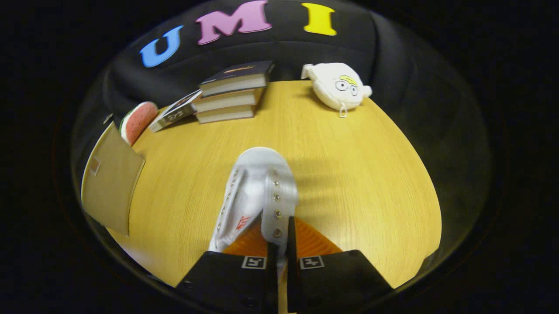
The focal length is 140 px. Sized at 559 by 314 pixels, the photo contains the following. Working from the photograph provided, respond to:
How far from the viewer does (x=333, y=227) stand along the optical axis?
6.31 inches

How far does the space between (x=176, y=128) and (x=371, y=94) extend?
0.993 metres

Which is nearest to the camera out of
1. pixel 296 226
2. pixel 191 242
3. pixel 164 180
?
pixel 296 226

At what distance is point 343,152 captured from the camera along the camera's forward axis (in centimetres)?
24.0

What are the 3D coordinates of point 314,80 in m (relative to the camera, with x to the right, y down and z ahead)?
(0.077, -0.232, 0.290)

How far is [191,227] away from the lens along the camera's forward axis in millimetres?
170

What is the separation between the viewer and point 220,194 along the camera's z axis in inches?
8.18

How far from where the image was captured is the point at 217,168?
0.242 meters

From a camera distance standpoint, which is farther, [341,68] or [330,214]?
[341,68]

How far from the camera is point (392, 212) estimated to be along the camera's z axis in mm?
155

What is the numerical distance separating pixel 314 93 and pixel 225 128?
0.306 metres

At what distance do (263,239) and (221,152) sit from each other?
220 millimetres

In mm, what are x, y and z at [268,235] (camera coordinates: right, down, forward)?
(-11, 65, 97)

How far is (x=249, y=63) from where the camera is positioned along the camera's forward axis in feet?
1.292

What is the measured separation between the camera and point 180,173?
0.242 meters

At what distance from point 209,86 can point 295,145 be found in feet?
0.847

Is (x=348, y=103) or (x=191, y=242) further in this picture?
(x=348, y=103)

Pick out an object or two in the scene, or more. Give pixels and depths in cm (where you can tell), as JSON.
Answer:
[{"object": "white plush", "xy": [338, 89], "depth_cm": 27.3}, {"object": "shoe", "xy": [257, 192]}, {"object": "table", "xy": [350, 174], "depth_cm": 20.9}]
